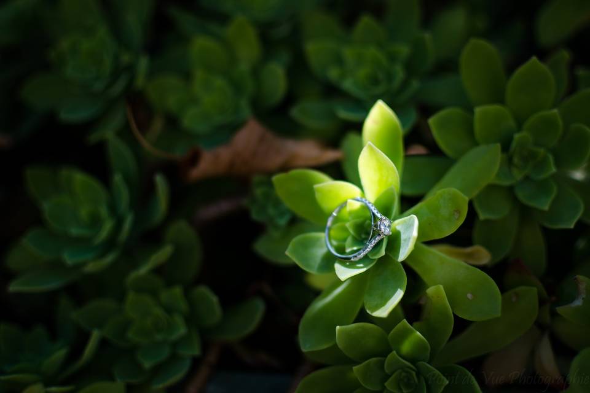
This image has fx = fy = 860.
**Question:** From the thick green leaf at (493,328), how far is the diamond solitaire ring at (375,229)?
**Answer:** The distance is about 5.2 centimeters.

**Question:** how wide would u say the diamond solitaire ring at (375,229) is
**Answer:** Looks like 2.1 centimeters.

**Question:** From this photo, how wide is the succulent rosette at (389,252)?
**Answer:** Looks like 7.1 centimeters.

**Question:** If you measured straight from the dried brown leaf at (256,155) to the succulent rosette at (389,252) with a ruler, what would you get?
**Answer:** It's about 9.2 centimeters.

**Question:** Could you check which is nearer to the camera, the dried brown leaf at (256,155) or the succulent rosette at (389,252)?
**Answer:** The nearer one is the succulent rosette.

